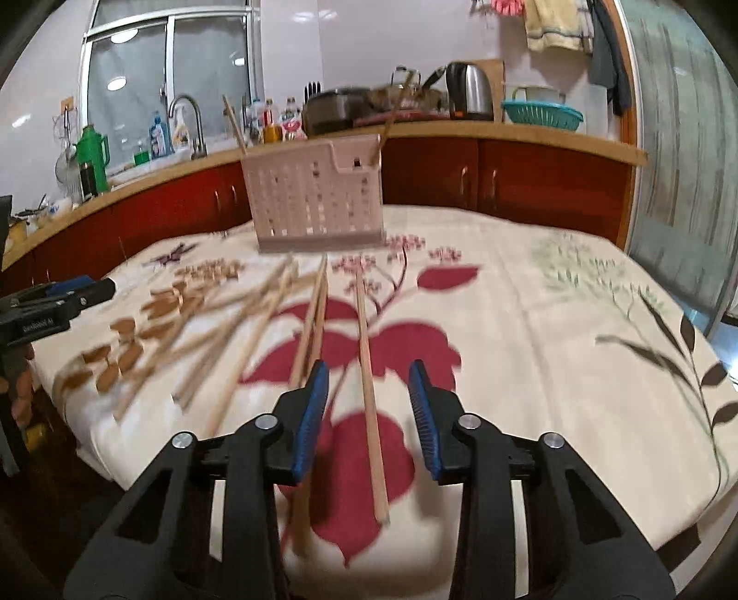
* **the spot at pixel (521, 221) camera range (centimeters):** 61.3
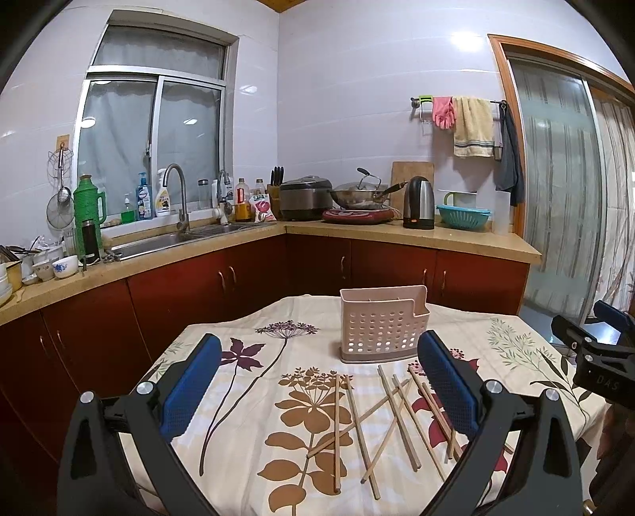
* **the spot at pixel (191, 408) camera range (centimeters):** 7.5
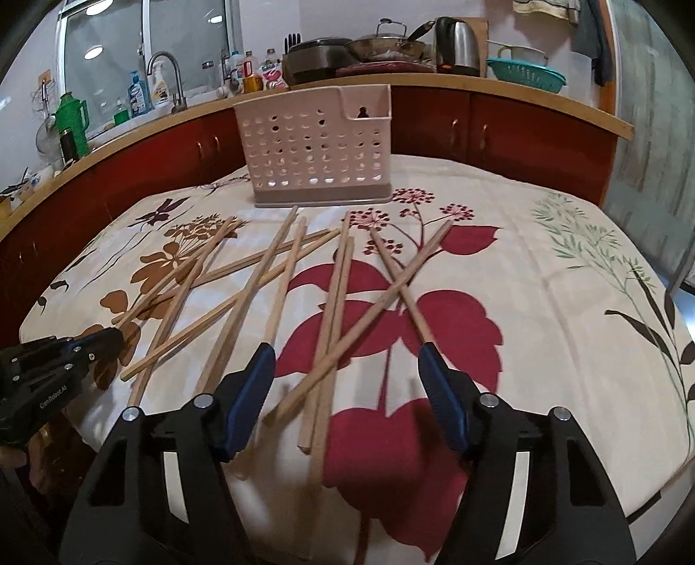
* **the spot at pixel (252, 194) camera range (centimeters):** 38.9
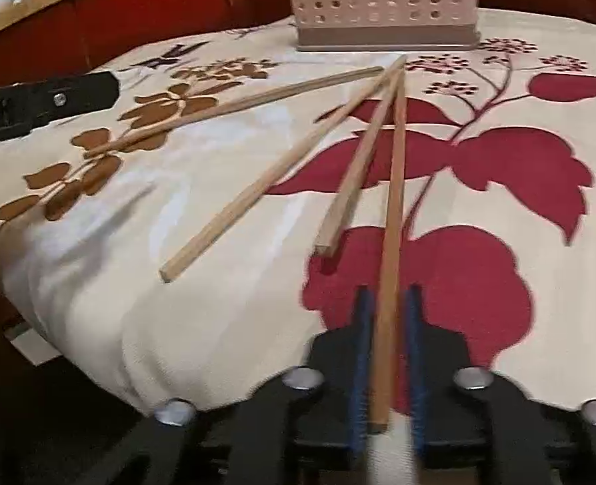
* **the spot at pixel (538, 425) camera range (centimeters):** 6.1
